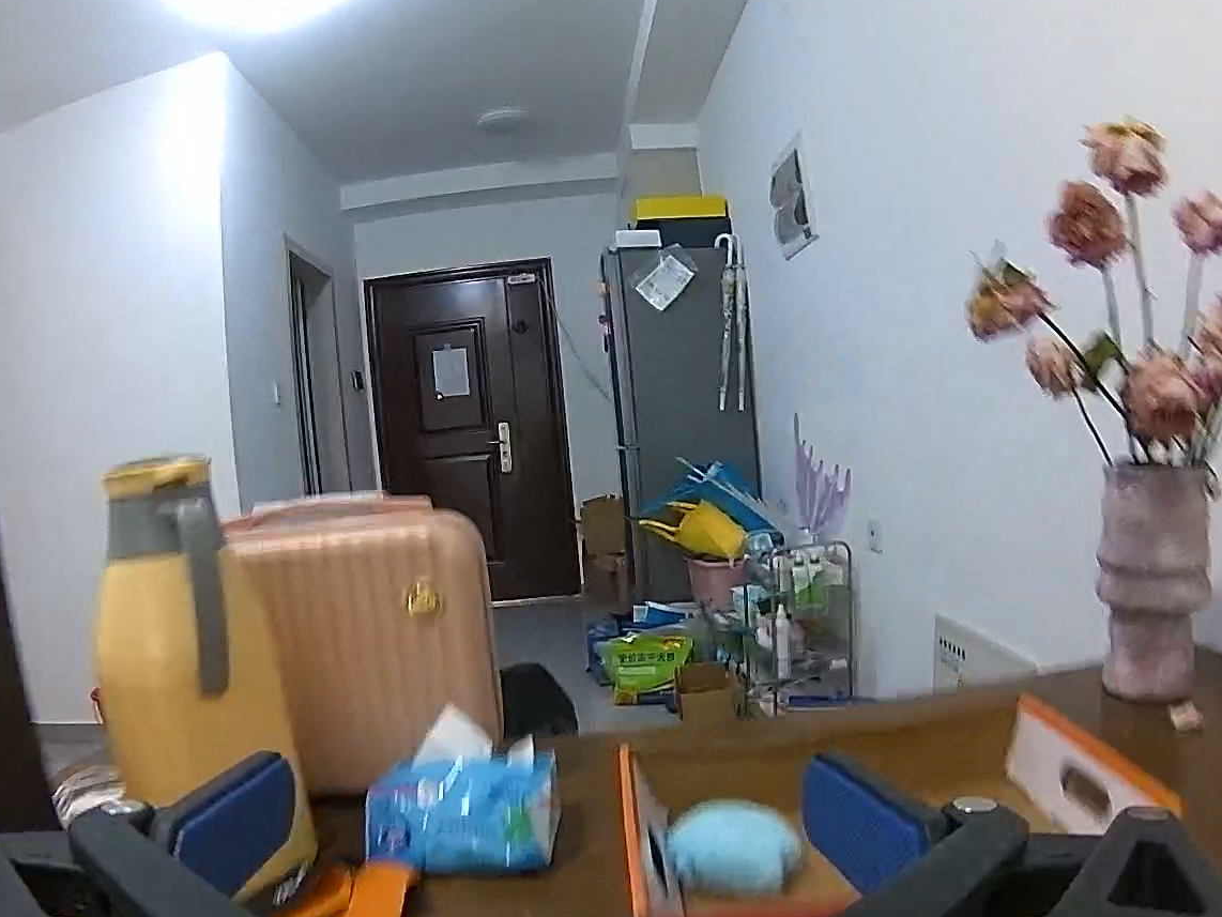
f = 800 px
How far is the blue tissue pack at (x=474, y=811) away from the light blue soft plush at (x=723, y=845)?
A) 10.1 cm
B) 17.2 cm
B)
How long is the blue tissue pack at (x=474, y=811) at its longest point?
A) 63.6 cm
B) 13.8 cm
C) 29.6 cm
B)
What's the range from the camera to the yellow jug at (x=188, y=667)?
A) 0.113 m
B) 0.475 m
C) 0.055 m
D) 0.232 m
B)
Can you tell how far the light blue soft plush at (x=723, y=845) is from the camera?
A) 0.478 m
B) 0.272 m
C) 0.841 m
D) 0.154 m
A)
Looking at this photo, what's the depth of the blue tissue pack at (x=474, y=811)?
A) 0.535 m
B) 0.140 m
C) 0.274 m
A)
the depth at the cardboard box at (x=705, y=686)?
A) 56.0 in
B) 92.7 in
B)
